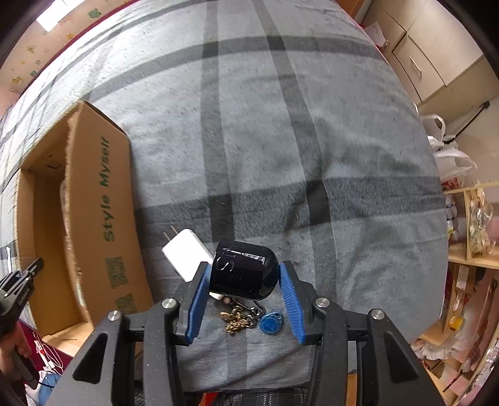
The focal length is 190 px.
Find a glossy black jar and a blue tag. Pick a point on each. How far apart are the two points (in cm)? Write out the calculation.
Glossy black jar: pixel (243, 270), depth ≈ 11.0 cm
Blue tag: pixel (271, 323), depth ≈ 20.9 cm
Difference in the image plane ≈ 10.6 cm
Depth difference = 20.9 − 11.0 = 9.9 cm
Straight-line distance = √(difference in the image plane² + depth difference²) = √(10.6² + 9.9²) = 14.5 cm
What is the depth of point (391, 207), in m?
0.201
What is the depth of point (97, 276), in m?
0.135
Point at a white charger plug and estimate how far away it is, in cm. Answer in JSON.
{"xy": [187, 253], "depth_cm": 20.4}
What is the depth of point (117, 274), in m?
0.166
